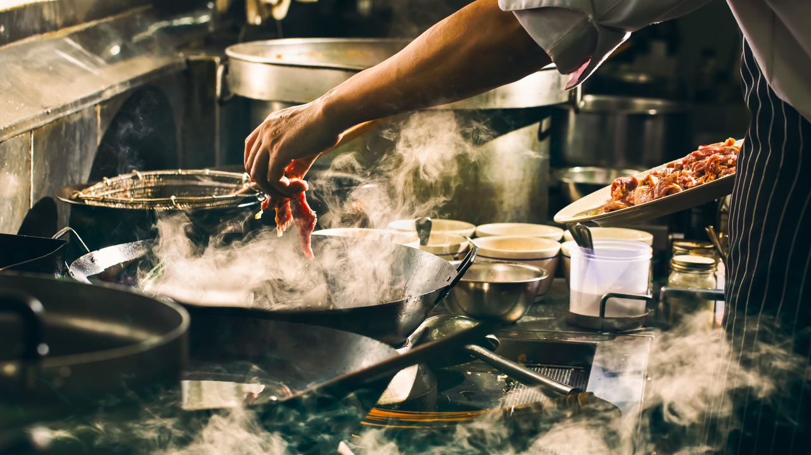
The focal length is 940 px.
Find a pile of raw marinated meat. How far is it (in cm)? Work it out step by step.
Position in the image: (675, 176)
Edge pixels: (600, 209), (740, 149)
Size in pixels = √((740 − 600)² + (209 − 149)²) = 152 px
True size ≈ 18.0 cm
Depth = focal length × true size ÷ size in pixels = 940 × 18.0 ÷ 152 = 111.3 cm
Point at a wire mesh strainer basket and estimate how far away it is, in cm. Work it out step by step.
Position in the image: (170, 190)
Edge pixels: (71, 197), (260, 193)
Size in pixels = √((260 − 71)² + (197 − 193)²) = 189 px
True size ≈ 27.3 cm
Depth = focal length × true size ÷ size in pixels = 940 × 27.3 ÷ 189 = 135.8 cm
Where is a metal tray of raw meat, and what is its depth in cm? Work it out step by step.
Position in the image: (645, 209)
Edge pixels: (555, 219), (732, 188)
Size in pixels = √((732 − 555)² + (219 − 188)²) = 180 px
True size ≈ 20.5 cm
Depth = focal length × true size ÷ size in pixels = 940 × 20.5 ÷ 180 = 107.1 cm
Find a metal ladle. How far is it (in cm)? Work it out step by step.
Position in the image: (487, 354)
Edge pixels: (424, 324), (580, 392)
Size in pixels = √((580 − 424)² + (392 − 324)²) = 170 px
True size ≈ 18.5 cm
Depth = focal length × true size ÷ size in pixels = 940 × 18.5 ÷ 170 = 102.3 cm
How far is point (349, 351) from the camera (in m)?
0.817
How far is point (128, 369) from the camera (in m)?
0.613
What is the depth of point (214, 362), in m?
0.864
